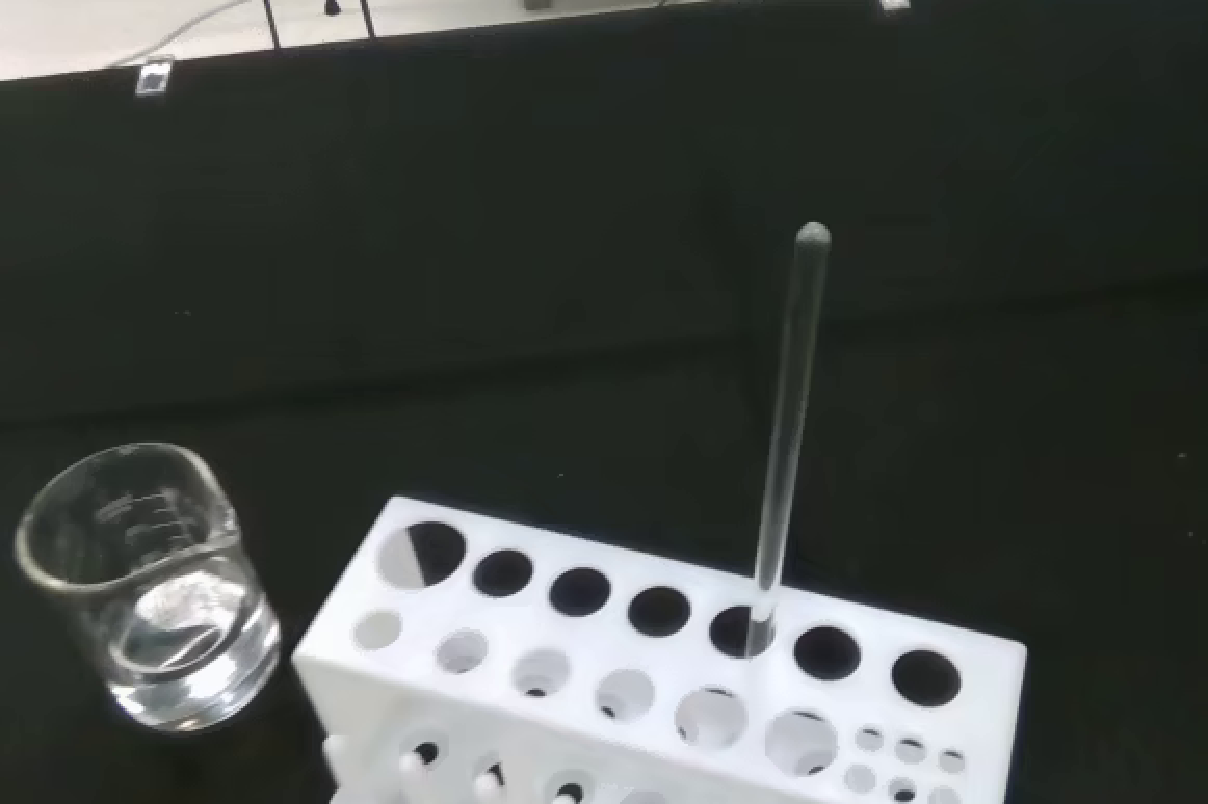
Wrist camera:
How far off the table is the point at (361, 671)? 86 millimeters.
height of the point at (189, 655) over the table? 41 millimeters.
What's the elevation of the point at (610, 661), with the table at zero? 88 millimeters.
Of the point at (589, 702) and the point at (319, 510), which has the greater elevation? The point at (589, 702).
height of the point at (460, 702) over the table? 86 millimeters.
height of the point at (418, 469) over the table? 0 millimeters.
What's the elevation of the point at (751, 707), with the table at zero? 89 millimeters.
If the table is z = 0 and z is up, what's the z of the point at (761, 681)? 89 millimeters.
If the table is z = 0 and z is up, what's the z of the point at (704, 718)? 70 millimeters.
